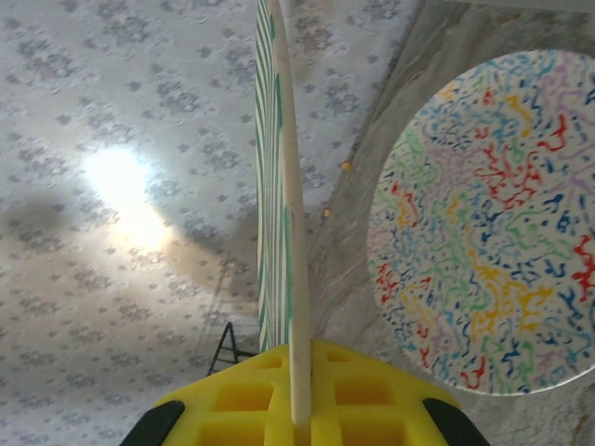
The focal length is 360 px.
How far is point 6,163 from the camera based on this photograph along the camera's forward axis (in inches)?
16.23

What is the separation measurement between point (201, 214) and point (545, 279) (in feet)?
1.342

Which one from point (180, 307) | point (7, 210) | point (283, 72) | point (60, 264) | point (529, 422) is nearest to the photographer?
point (283, 72)

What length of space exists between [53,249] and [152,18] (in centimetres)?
32.5

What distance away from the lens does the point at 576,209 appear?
219mm

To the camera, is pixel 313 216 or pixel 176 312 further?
pixel 176 312

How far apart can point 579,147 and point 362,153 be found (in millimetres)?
262

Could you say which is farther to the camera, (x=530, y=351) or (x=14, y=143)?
(x=14, y=143)

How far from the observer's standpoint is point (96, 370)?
62.4 cm

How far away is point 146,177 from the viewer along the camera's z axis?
18.15 inches

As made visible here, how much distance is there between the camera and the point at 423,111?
1.151 feet

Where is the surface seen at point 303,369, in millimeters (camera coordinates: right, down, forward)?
(1, 27, 67)

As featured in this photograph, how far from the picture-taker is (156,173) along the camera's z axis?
462 millimetres

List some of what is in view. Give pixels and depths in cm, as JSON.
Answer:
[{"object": "squiggly plate", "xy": [493, 224], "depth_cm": 26.9}]

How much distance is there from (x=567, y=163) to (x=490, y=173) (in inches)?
2.17

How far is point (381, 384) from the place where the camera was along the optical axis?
2.73 inches

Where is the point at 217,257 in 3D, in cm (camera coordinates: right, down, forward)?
(-12.5, 5.3, 55.7)

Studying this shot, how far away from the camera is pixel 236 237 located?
54.5cm
